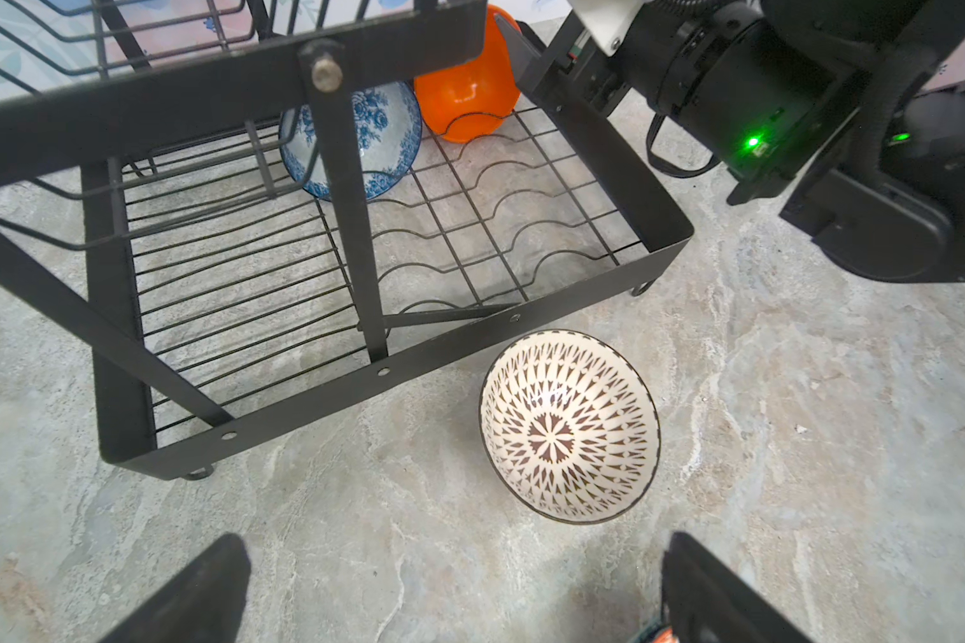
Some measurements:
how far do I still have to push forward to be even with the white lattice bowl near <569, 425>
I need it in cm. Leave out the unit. 18.1
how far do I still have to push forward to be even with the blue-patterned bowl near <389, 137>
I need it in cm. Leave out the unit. 35.6
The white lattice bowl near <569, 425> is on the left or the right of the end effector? right
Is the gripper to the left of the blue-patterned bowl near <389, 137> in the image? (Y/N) N
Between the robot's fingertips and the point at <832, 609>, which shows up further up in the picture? the robot's fingertips
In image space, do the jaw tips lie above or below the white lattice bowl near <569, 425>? below
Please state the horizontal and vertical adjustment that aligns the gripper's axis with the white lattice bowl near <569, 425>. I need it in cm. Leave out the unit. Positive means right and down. [8.6, 12.3]
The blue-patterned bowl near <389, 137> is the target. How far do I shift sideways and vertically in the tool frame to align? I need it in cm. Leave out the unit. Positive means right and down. [-5.5, -4.4]
